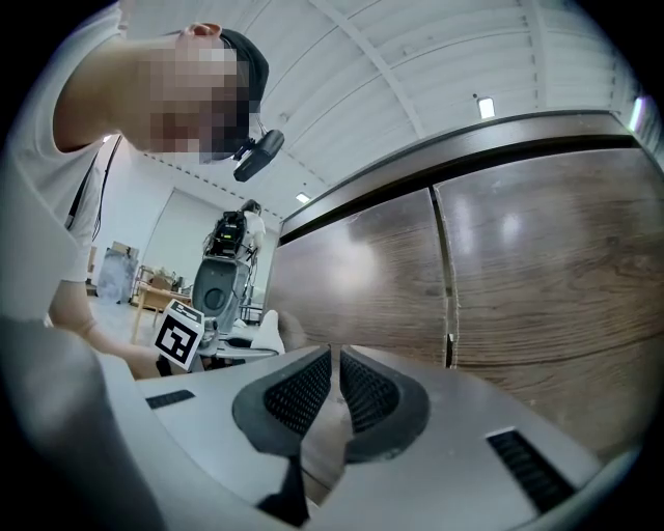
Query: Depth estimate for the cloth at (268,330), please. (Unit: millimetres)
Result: Depth: 256 mm.
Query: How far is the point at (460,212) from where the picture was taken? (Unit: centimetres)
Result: Approximately 13.9 cm.
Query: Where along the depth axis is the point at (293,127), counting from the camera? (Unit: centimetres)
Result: It's roughly 181.3 cm from the lens.
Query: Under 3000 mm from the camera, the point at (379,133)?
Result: yes
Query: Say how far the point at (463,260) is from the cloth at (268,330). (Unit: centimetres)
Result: 30.2 cm or so.
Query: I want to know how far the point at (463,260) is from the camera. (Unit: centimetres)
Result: Roughly 12.8 cm.
